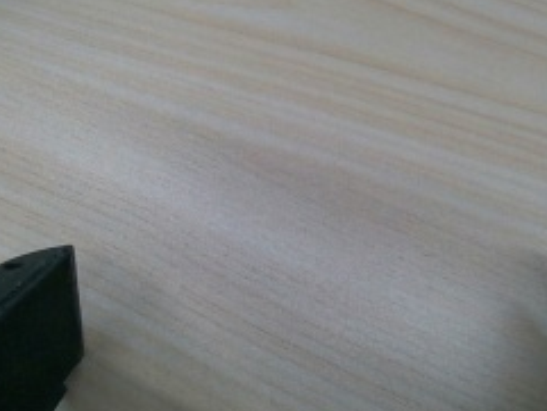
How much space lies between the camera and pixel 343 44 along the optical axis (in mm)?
136

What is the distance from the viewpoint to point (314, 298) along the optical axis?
10.2 cm

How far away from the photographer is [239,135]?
0.12m

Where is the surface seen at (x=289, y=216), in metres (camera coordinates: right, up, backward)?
(0.004, -0.003, -0.111)

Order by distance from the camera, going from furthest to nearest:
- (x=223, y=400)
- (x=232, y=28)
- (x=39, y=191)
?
1. (x=232, y=28)
2. (x=39, y=191)
3. (x=223, y=400)

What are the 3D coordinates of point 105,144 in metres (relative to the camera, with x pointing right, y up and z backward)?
(-0.041, 0.015, -0.120)

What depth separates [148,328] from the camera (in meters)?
0.10

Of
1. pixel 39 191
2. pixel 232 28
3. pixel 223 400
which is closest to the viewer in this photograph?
pixel 223 400

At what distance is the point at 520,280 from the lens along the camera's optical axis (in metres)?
0.10

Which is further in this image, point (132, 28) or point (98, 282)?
point (132, 28)

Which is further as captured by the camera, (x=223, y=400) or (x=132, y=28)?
(x=132, y=28)

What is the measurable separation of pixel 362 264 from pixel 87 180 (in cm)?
6.6

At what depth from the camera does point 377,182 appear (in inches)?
4.55

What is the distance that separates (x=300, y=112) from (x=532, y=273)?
65 millimetres

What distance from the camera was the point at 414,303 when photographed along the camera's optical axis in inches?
4.02

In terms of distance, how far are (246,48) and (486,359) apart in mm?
96

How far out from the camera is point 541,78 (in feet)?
0.43

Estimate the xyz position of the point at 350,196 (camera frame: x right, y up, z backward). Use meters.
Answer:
(0.018, 0.002, -0.114)

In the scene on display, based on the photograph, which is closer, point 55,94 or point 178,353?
point 178,353

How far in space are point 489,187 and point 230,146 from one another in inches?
2.43

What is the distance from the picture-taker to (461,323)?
0.10 meters

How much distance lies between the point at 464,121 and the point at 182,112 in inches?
2.77

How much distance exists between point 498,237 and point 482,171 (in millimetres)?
17
